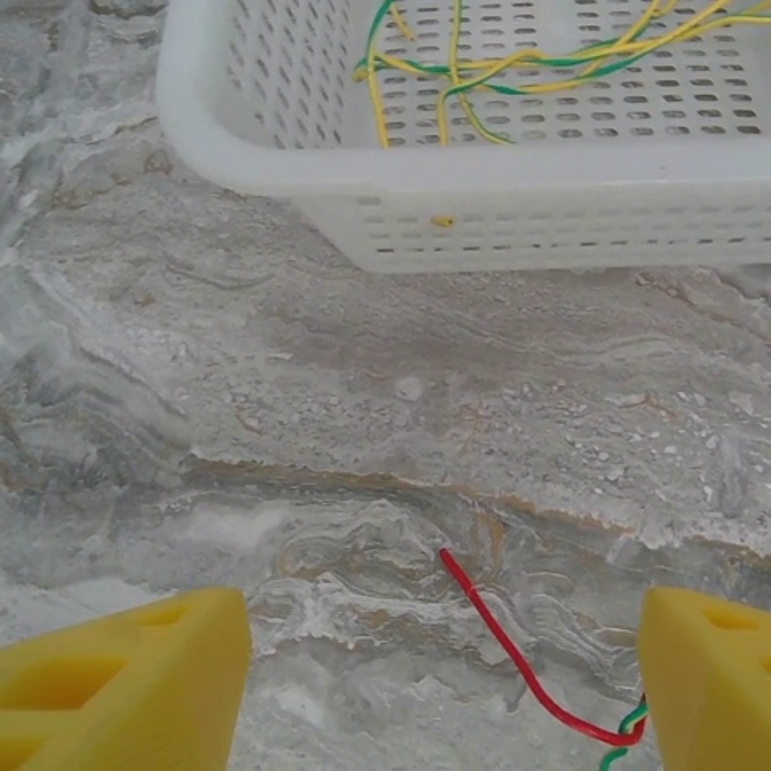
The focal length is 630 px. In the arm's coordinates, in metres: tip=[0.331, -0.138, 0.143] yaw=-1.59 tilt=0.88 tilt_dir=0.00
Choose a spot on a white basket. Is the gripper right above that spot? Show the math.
White basket: at (752, 143)
Spot straight below the gripper: (450, 653)
Offset right in the picture ≈ 0.074 m
Offset up in the picture ≈ 0.108 m
Picture right, in the arm's axes = (cos(yaw), sin(yaw)) = (cos(-1.59), sin(-1.59)) = (-0.019, -1.000)
Picture up, in the arm's axes = (-sin(yaw), cos(yaw)) = (1.000, -0.019)
Move = offset right × picture right + offset up × picture up = 0.074 × (-0.019, -1.000) + 0.108 × (1.000, -0.019) = (0.107, -0.076) m
Target = tip + move = (0.331, -0.138) + (0.107, -0.076) = (0.438, -0.214) m
Length of the move = √(0.107² + (-0.076)²) = 0.131 m
Lined up (within 0.02 m)? 0.131 ≥ 0.02, so no
